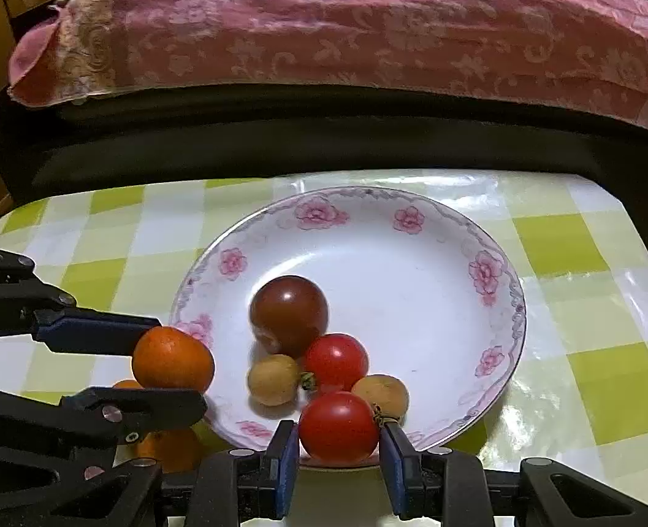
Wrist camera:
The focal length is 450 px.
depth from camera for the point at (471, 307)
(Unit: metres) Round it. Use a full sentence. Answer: The distance from the camera to the point at (471, 307) is 0.24 metres.
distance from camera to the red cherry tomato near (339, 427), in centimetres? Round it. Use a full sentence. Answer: The depth of the red cherry tomato near (339, 427) is 14 centimetres.
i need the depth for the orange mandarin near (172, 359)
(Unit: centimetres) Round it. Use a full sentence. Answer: The orange mandarin near (172, 359) lies at roughly 17 centimetres from the camera.
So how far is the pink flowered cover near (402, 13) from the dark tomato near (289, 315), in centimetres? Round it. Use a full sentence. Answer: The segment joining the pink flowered cover near (402, 13) and the dark tomato near (289, 315) has a length of 22 centimetres.
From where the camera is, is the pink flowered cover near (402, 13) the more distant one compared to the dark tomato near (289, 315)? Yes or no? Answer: yes
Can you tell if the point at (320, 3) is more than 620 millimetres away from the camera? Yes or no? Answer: no
